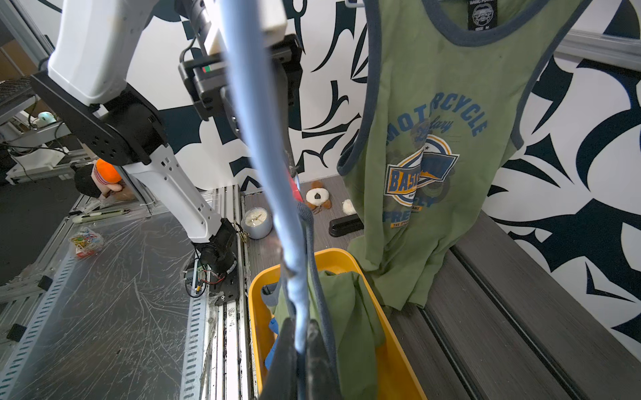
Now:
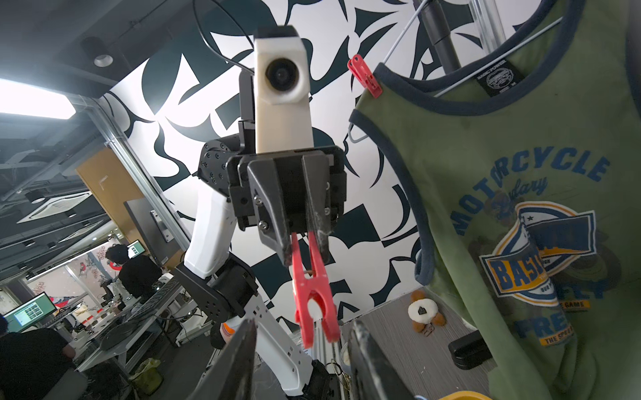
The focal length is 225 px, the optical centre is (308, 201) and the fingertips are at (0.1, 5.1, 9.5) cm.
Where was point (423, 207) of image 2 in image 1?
[374, 110]
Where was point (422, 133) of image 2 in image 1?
[407, 34]
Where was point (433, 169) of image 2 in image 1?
[396, 78]
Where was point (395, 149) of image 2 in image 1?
[380, 38]
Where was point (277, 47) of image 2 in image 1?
out of view
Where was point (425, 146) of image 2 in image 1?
[403, 51]
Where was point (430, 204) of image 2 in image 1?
[380, 109]
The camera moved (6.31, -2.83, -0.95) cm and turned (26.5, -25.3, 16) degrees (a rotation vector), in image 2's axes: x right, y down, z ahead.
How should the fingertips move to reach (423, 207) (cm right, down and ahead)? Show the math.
In image 1: (374, 110)
Lens distortion: small
Corrected for the turn = (374, 110) rotated by (-26.5, 25.3, -16) degrees = (473, 180)
Shift in x = 473 - 423 = 50 px
Pixels from centre = 473 - 308 = 165 px
Depth = (focal length × move right - pixels from centre × move ahead) / shift = (225 × 6.31 - 165 × (-0.95)) / 50 = (1419.75 - (-156.75)) / 50 = 1576.5 / 50 = 31.5 cm
Right of the camera = (x - centre x) × depth / focal length = (423 - 308) × 31.5 / 225 = 16.1 cm
Down from the camera = (y - centre y) × depth / focal length = (207 - 201) × 31.5 / 225 = 0.8 cm
Offset = (right, down, depth) - fingertips = (16.1, 0.8, 31.5) - (0.1, 5.1, 9.5) = (16.0, -4.3, 22.0) cm
Between the fingers? no
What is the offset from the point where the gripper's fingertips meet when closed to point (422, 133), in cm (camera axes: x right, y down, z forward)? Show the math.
In image 1: (407, 34)
Lens distortion: small, but non-square pixels can throw off triangulation
Depth ≈ 28.2 cm
Right of the camera ≈ 14.3 cm
Down from the camera ≈ -8.0 cm
Offset = (right, down, depth) - fingertips = (14.3, -8.0, 28.2) - (0.1, 5.1, 9.5) = (14.2, -13.1, 18.7) cm
Between the fingers? no
